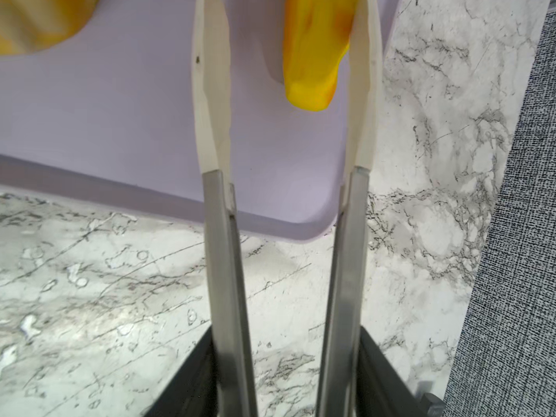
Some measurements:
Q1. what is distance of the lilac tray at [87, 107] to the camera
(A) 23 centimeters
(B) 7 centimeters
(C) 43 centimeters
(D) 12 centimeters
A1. D

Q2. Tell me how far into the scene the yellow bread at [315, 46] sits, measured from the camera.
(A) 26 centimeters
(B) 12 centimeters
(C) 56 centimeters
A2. B

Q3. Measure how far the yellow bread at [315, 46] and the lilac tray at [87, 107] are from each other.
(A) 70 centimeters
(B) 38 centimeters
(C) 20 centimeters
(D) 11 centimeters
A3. D

